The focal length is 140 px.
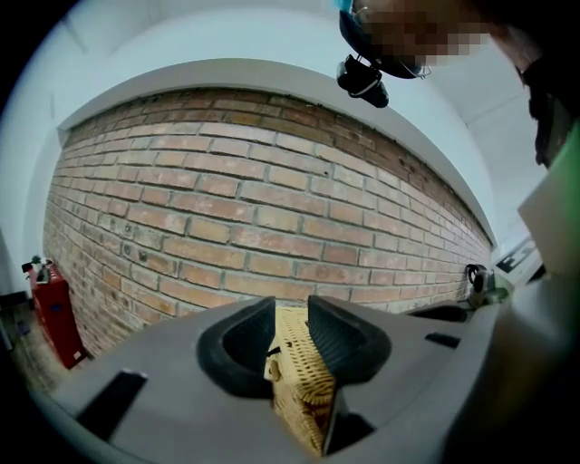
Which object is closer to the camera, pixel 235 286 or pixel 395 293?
pixel 235 286

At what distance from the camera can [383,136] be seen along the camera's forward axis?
1.392 feet

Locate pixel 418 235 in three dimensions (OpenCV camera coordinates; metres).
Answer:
(0.509, 0.016, 0.431)

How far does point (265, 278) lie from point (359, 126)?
0.60m

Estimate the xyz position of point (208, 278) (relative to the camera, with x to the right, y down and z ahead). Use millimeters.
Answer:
(-201, 117, 296)

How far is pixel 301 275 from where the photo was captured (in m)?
0.34

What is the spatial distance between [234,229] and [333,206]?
0.27 meters

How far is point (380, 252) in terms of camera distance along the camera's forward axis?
1.271 ft

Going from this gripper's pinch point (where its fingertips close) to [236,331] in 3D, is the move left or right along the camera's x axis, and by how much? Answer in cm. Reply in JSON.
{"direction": "left", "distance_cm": 3.5}

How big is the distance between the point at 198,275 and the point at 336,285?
364 millimetres

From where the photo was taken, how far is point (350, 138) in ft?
1.29

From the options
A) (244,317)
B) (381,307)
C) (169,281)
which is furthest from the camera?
(381,307)

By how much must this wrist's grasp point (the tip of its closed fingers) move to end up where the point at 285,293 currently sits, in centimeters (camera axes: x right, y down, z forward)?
(-2.3, 10.4, 21.8)

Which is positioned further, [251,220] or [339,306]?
[251,220]

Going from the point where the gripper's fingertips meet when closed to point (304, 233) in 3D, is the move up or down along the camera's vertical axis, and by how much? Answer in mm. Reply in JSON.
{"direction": "up", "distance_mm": 48}

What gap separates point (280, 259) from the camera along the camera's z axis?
0.33 metres

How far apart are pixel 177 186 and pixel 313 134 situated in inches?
16.45

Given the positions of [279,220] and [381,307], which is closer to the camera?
[279,220]

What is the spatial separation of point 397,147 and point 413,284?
56.8 centimetres

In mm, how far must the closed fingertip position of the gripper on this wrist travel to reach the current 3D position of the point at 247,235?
242

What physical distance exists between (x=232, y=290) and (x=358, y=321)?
0.32 metres

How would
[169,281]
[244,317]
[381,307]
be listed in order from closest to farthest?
1. [244,317]
2. [169,281]
3. [381,307]

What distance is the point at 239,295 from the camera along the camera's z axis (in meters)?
0.31

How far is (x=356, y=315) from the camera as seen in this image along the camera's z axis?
0.06m

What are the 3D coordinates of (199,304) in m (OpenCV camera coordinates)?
(-0.232, 0.186, 0.287)

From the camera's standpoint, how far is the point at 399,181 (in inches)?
16.72

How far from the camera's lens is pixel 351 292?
1.185ft
